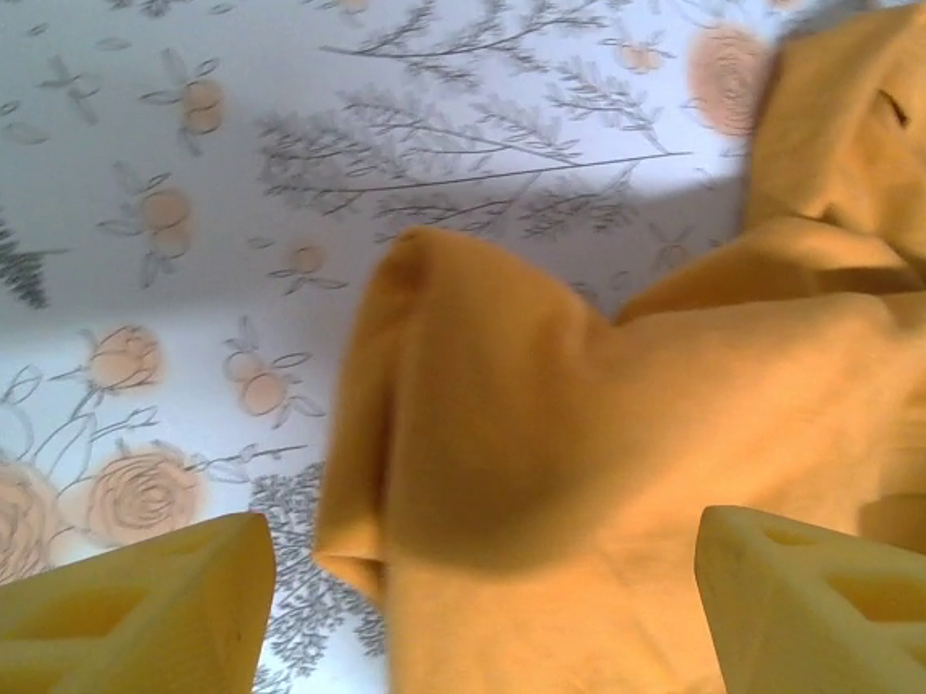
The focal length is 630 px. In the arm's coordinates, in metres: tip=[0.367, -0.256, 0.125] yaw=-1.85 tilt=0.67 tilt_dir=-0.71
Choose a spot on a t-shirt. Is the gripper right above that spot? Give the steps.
T-shirt: at (597, 454)
Where the gripper would land: (375, 467)
Offset right in the picture ≈ 0.033 m
Offset up in the picture ≈ 0.008 m
Picture right, in the arm's axes = (cos(yaw), sin(yaw)) = (cos(-1.85), sin(-1.85)) = (-0.276, -0.961)
Picture up, in the arm's axes = (-sin(yaw), cos(yaw)) = (0.961, -0.276)
Move = offset right × picture right + offset up × picture up = 0.033 × (-0.276, -0.961) + 0.008 × (0.961, -0.276) = (-0.001, -0.034) m
New position = tip + move = (0.367, -0.256) + (-0.001, -0.034) = (0.366, -0.290) m
Length of the move = √((-0.001)² + (-0.034)²) = 0.034 m
Lined up (within 0.02 m)? 0.034 ≥ 0.02, so no
